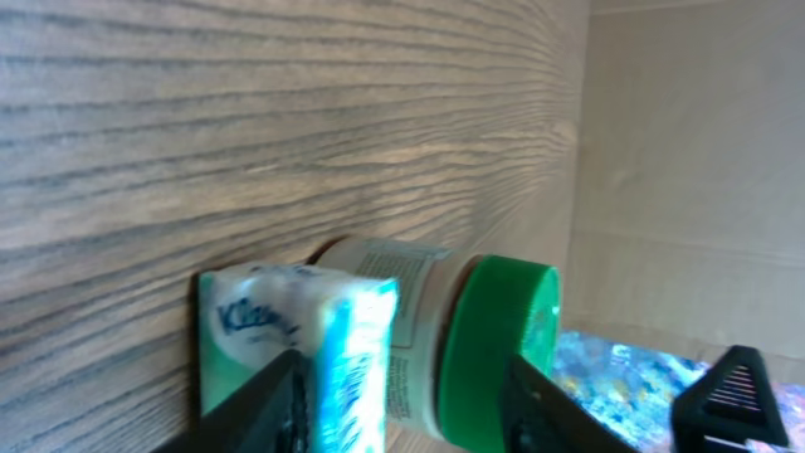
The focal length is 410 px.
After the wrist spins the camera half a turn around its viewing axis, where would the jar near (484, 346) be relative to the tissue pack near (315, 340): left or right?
left
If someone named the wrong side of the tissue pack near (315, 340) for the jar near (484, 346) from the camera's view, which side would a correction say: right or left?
right
